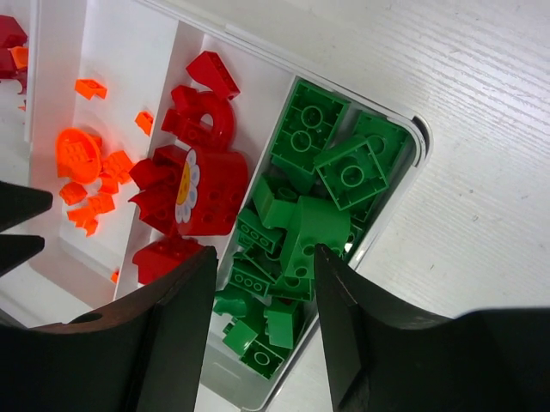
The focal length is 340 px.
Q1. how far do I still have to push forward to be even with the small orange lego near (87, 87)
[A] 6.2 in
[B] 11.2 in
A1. [A]

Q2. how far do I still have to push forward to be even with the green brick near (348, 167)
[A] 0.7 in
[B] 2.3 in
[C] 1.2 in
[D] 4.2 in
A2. [B]

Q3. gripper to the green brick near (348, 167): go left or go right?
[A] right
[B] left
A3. [A]

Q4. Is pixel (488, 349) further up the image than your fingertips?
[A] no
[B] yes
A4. [A]

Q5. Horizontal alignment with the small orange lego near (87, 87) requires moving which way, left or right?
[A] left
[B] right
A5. [A]

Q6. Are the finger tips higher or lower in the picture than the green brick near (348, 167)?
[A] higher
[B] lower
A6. [B]

